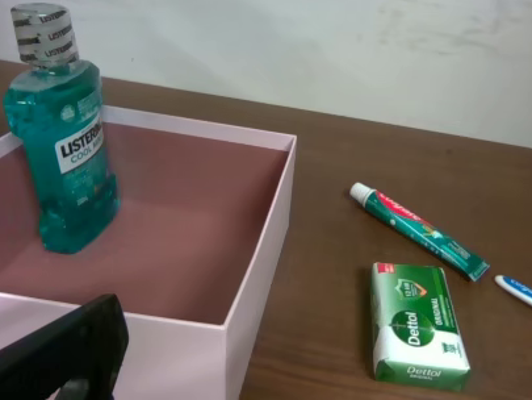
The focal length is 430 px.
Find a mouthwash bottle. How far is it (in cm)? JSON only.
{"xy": [51, 99], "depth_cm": 26.6}
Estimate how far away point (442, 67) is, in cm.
58.1
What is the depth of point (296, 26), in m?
0.577
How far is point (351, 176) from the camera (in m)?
0.484
